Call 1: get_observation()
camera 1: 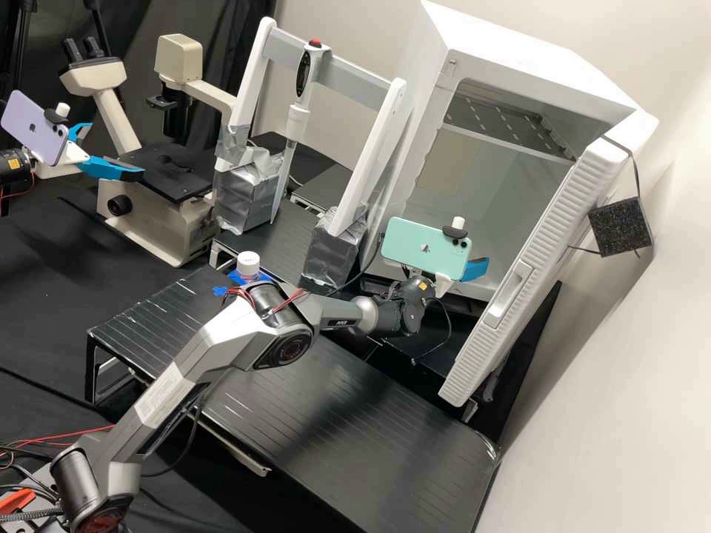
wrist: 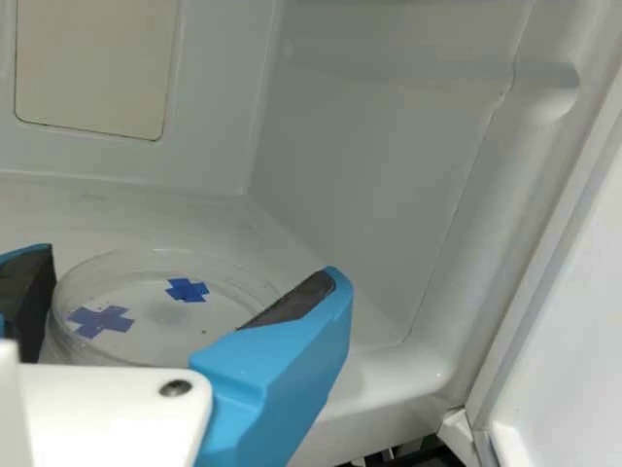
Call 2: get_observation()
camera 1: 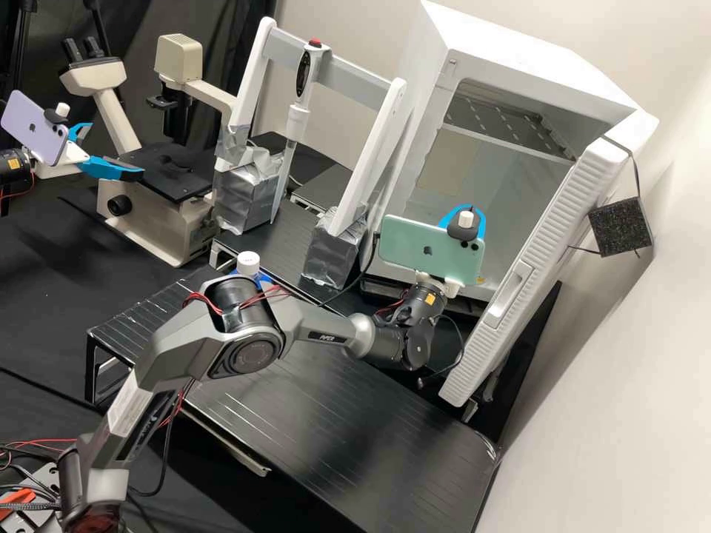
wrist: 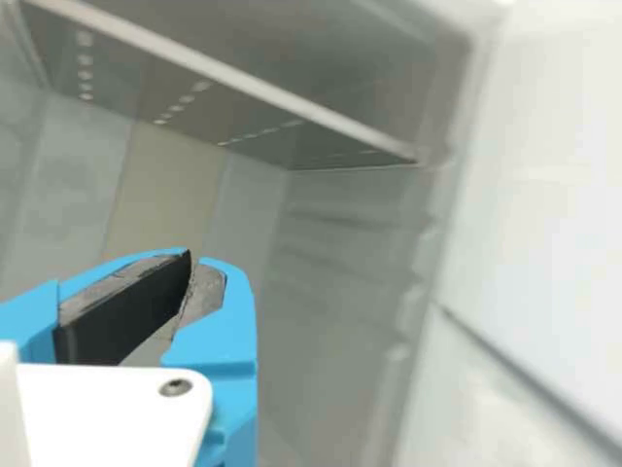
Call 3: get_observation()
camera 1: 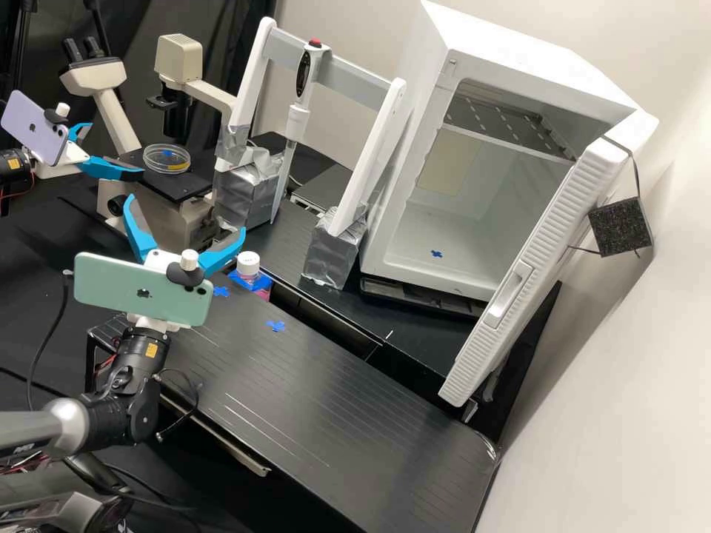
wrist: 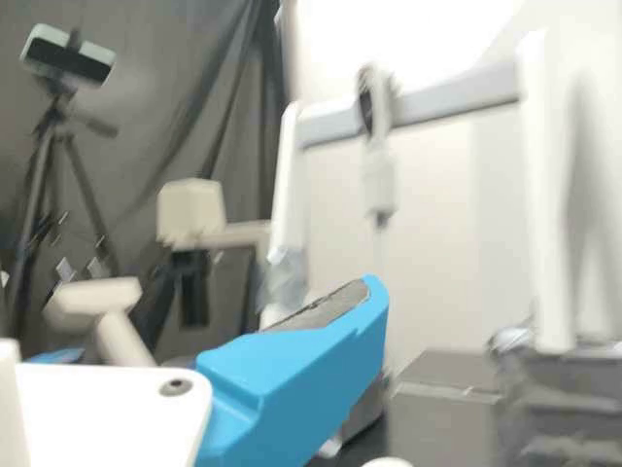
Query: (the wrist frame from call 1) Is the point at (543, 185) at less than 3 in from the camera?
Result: No.
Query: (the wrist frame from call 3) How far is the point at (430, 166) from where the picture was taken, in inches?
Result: 33.7
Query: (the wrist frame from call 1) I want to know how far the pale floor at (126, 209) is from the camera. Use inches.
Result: 12.6
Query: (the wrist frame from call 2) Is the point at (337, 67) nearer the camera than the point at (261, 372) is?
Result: Yes.
